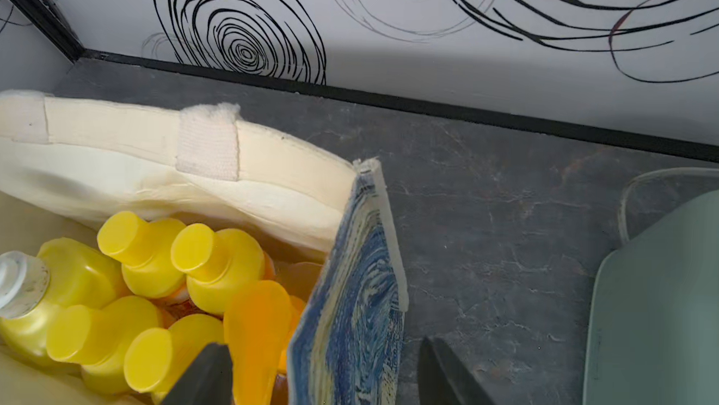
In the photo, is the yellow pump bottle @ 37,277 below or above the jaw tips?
above
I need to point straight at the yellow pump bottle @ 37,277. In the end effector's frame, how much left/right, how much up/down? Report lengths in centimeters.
left by 18.2 centimeters and down by 8.3 centimeters
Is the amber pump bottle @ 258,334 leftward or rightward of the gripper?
left
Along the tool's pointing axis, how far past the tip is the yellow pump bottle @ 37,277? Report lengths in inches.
4.3 inches
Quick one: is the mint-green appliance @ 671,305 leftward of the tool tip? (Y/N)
N
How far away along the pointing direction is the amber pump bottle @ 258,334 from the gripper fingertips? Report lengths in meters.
0.047 meters
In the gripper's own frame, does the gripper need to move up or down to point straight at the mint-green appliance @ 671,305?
down
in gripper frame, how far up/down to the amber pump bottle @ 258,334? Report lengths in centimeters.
down by 5.2 centimeters
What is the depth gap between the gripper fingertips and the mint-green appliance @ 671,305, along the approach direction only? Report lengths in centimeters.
11.0 centimeters
